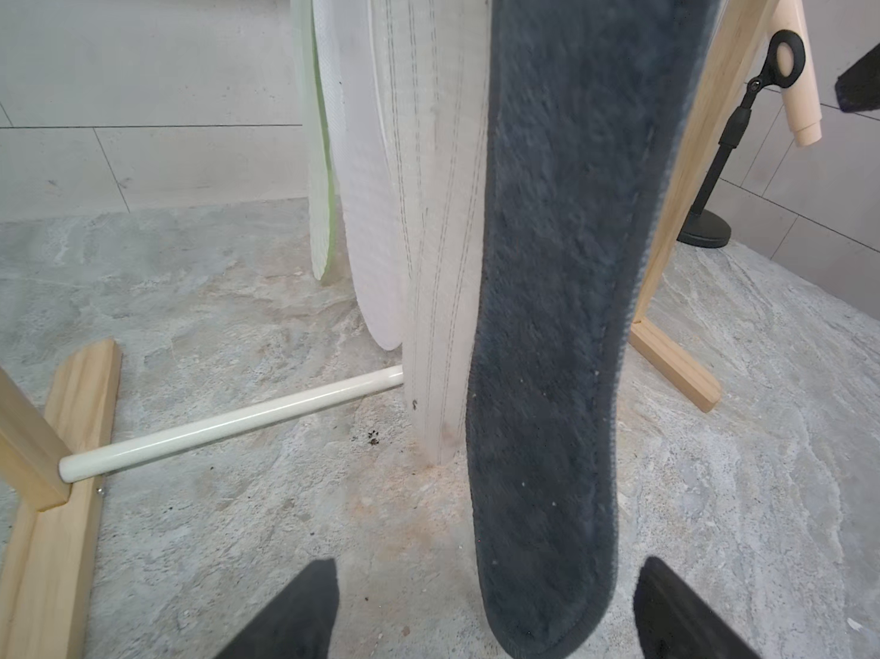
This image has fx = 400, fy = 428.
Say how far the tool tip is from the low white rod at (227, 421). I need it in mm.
About 209 mm.
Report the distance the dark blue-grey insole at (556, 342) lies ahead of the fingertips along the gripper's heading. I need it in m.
About 0.03 m.
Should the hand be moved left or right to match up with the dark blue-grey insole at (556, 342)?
Right.
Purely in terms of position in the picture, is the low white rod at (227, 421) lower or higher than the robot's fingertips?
Higher.
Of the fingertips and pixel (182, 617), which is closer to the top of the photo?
The fingertips.
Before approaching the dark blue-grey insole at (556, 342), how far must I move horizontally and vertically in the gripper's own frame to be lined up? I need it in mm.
Right: 19 mm; up: 40 mm.
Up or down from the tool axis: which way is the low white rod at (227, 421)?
Down.
